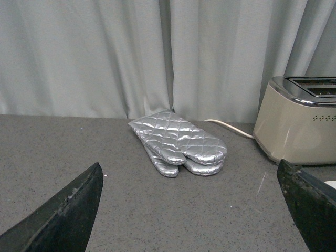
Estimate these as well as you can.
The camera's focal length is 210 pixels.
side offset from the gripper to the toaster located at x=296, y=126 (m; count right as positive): 0.268
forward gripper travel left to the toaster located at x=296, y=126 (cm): 31.3
